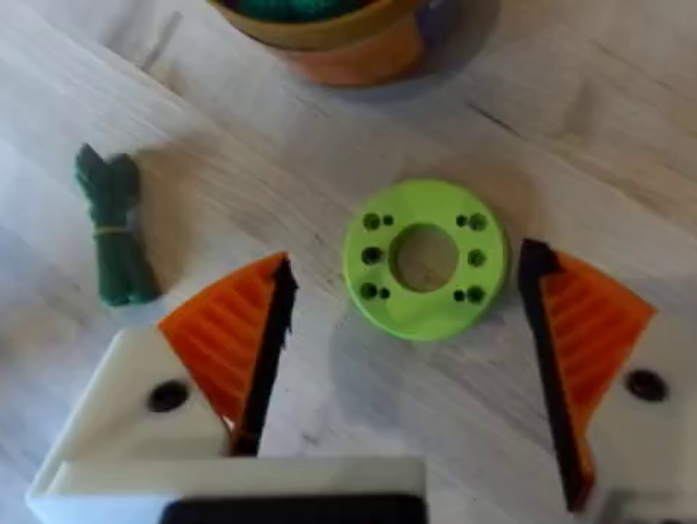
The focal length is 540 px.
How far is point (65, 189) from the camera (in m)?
0.373
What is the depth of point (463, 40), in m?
0.348
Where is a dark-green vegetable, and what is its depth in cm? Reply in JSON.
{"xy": [113, 222], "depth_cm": 33.7}
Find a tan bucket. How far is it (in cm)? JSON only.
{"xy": [355, 59], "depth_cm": 28.6}
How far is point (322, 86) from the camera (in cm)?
35.8
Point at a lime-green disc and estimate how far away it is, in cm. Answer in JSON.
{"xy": [424, 258], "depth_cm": 31.8}
